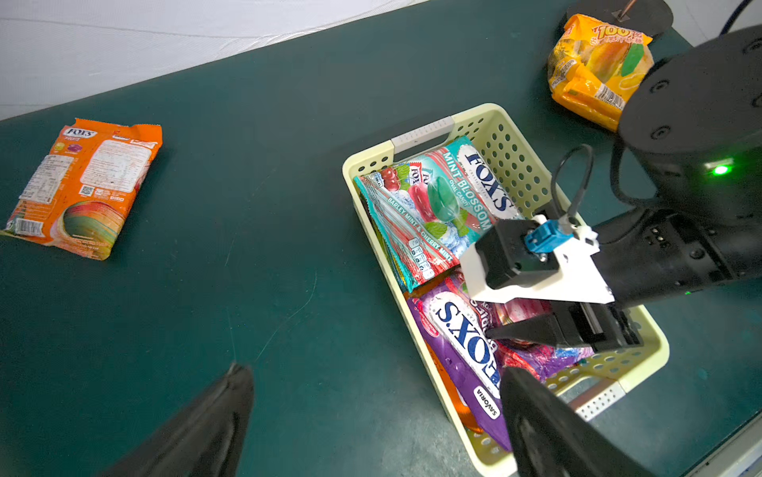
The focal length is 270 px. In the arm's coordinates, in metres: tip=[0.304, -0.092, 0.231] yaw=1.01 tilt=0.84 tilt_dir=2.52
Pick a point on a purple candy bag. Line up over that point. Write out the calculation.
Purple candy bag: pixel (453, 318)
Going straight down, the gripper lands at: (365, 353)
Offset right in the image ≈ 0.078 m
Offset up in the image ≈ 0.029 m
Image right, in the arm's axes = (cos(yaw), sin(yaw)) = (cos(1.01), sin(1.01)) = (0.532, 0.847)
Image up, in the arm's axes = (-sin(yaw), cos(yaw)) = (-0.847, 0.532)
Move = offset right × image right + offset up × image up = 0.078 × (0.532, 0.847) + 0.029 × (-0.847, 0.532) = (0.017, 0.081) m
New position = tip + move = (0.304, -0.092) + (0.017, 0.081) = (0.321, -0.011) m
Length of the move = √(0.017² + 0.081²) = 0.083 m
Already lined up (within 0.02 m)? 0.083 ≥ 0.02, so no
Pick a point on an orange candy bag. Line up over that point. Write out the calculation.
Orange candy bag: pixel (80, 191)
Going straight down, the gripper lands at: (365, 353)
Offset right in the image ≈ -0.346 m
Offset up in the image ≈ 0.170 m
Image right, in the arm's axes = (cos(yaw), sin(yaw)) = (cos(1.01), sin(1.01)) = (0.532, 0.847)
Image up, in the arm's axes = (-sin(yaw), cos(yaw)) = (-0.847, 0.532)
Move = offset right × image right + offset up × image up = -0.346 × (0.532, 0.847) + 0.170 × (-0.847, 0.532) = (-0.328, -0.203) m
New position = tip + move = (0.304, -0.092) + (-0.328, -0.203) = (-0.024, -0.295) m
Length of the move = √((-0.328)² + (-0.203)²) = 0.386 m
Already lined up (within 0.02 m)? 0.386 ≥ 0.02, so no
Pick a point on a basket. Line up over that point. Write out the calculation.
Basket: pixel (591, 384)
Going straight down, the gripper lands at: (365, 353)
Offset right in the image ≈ 0.203 m
Offset up in the image ≈ -0.024 m
Image right, in the arm's axes = (cos(yaw), sin(yaw)) = (cos(1.01), sin(1.01)) = (0.532, 0.847)
Image up, in the arm's axes = (-sin(yaw), cos(yaw)) = (-0.847, 0.532)
Move = offset right × image right + offset up × image up = 0.203 × (0.532, 0.847) + (-0.024) × (-0.847, 0.532) = (0.128, 0.159) m
New position = tip + move = (0.304, -0.092) + (0.128, 0.159) = (0.432, 0.067) m
Length of the move = √(0.128² + 0.159²) = 0.204 m
Already lined up (within 0.02 m)? 0.204 ≥ 0.02, so no
